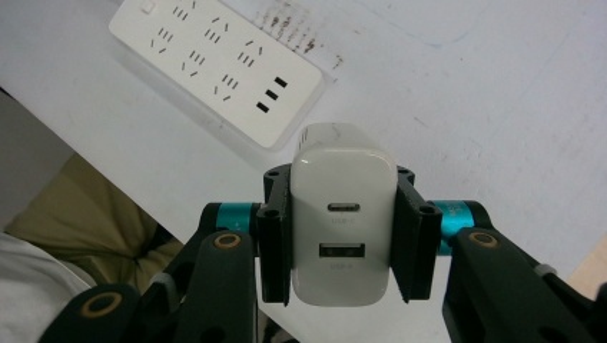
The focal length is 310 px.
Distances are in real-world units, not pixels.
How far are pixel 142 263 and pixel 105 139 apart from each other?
23.0cm

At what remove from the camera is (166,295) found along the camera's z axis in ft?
0.212

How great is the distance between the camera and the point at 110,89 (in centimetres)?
34.1

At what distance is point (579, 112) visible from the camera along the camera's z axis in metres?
0.268

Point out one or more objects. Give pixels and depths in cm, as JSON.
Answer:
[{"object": "white USB charger", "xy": [342, 229], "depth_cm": 9.2}]

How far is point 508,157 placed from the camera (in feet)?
0.903

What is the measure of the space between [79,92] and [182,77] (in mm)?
145

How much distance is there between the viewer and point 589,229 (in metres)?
0.263

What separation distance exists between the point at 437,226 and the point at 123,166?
0.344 m

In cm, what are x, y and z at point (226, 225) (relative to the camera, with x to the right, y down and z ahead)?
(-2.0, 1.5, 8.4)

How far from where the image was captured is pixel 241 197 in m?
0.313

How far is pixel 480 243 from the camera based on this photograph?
0.223 feet

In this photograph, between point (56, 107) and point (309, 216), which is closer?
point (309, 216)

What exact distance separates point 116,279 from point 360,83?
44.2 centimetres

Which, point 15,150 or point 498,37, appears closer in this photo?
point 498,37

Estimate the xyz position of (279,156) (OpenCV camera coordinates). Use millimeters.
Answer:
(-23, -14, 309)

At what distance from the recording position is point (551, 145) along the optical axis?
10.64 inches

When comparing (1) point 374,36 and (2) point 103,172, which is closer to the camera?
(1) point 374,36
